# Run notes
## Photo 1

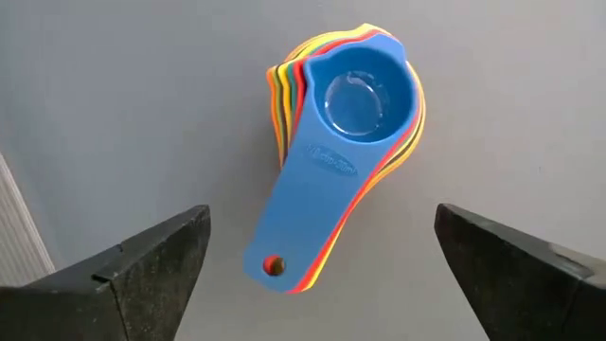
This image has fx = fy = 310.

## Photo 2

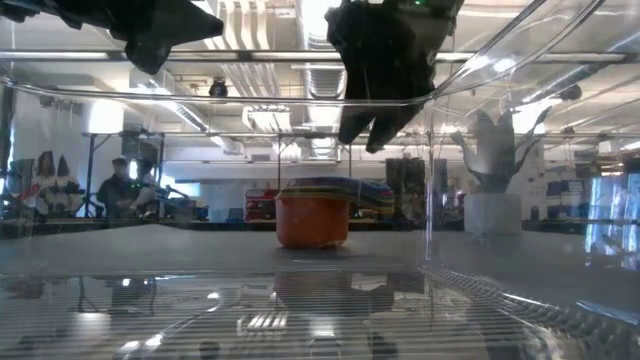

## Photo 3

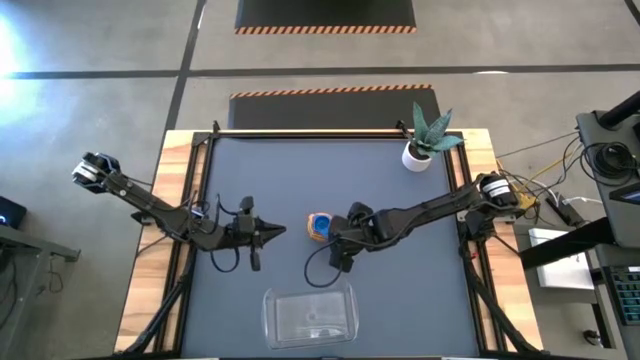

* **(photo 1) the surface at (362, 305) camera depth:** 19.3 centimeters
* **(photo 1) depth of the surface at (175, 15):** 21.0 centimeters
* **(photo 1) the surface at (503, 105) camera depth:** 21.8 centimeters
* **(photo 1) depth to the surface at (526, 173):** 21.2 centimeters
